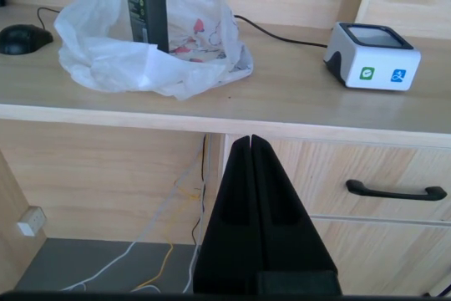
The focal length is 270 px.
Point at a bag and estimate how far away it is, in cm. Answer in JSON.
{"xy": [152, 50], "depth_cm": 24.6}
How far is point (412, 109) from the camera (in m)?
0.325
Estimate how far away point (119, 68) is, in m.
0.259
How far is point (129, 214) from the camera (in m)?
1.122
